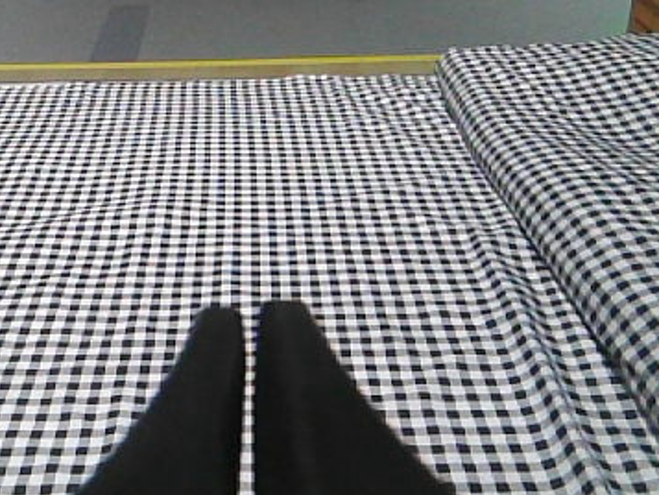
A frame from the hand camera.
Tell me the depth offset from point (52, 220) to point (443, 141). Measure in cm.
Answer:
21.1
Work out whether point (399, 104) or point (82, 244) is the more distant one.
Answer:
point (399, 104)
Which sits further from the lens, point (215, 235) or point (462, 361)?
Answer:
point (215, 235)
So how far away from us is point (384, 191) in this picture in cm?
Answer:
114.5
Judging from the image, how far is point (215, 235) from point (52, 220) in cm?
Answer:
19.8
